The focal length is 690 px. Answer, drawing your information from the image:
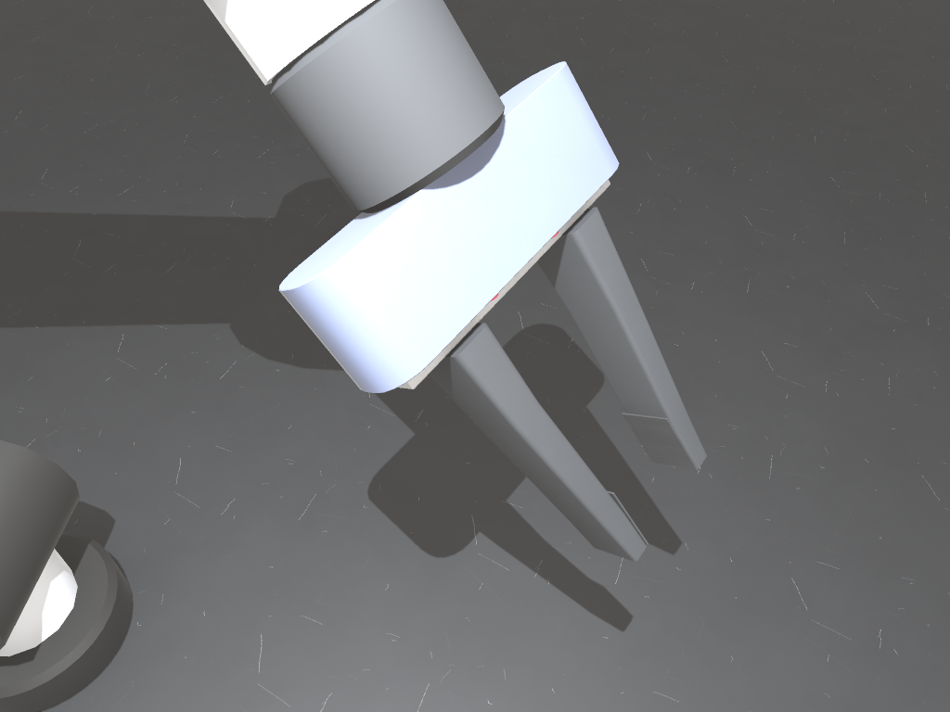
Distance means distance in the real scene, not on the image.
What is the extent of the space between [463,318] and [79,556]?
0.336 meters

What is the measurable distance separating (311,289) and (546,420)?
0.094m

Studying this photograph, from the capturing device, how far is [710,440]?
21.32 inches

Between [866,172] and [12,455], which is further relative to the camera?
[866,172]

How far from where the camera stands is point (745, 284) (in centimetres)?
67.9

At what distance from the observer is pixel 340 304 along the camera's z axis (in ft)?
0.633

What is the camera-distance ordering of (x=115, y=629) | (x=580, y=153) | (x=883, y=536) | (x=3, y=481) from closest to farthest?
1. (x=580, y=153)
2. (x=3, y=481)
3. (x=115, y=629)
4. (x=883, y=536)

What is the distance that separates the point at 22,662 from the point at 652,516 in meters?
0.391

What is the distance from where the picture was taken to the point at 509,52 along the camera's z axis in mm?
1039

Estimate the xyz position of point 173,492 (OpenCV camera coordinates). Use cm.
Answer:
(-21.2, 9.6, 48.9)

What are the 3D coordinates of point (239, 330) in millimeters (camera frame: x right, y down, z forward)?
(-205, -22, 604)

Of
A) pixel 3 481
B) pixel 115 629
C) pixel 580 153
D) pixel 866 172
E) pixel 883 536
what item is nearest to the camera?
pixel 580 153

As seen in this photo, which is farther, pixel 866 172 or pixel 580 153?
pixel 866 172

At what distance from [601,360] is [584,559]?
0.750ft

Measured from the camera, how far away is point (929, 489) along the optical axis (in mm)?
519

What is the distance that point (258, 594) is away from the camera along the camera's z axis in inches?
17.32

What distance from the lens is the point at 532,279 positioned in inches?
26.37

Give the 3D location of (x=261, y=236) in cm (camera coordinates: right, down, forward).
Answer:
(-21.5, -12.0, 69.8)

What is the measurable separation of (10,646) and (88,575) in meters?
0.051

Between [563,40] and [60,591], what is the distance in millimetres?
1003

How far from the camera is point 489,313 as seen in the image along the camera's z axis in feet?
2.077

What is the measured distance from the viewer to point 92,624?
38.8 centimetres

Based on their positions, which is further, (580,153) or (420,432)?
(420,432)
